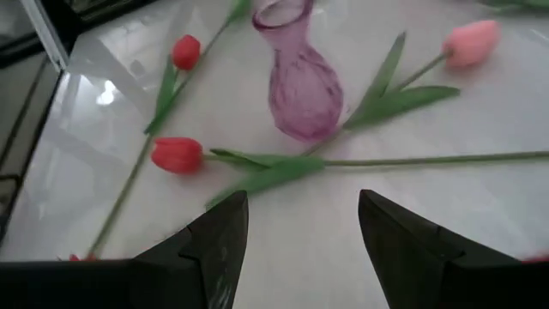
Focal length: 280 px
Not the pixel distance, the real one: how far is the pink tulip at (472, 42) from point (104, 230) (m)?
~0.362 meters
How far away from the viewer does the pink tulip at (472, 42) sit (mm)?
~225 millimeters
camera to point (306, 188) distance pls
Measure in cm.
~22.3 centimeters
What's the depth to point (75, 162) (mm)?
~324 millimeters
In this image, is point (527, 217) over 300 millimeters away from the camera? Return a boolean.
false
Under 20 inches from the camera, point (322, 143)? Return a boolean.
true
